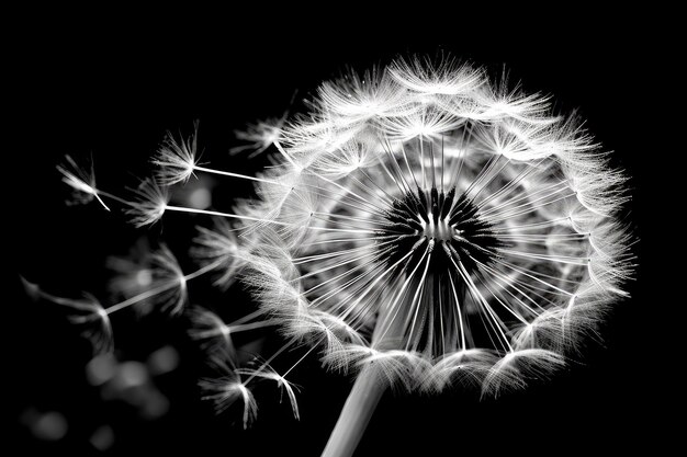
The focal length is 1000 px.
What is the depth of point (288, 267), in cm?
11.0
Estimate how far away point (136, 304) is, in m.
0.118
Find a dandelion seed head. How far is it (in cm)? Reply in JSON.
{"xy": [436, 227], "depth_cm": 11.0}
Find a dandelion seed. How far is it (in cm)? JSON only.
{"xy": [82, 317], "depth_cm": 11.5}
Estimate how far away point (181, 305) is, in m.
0.116
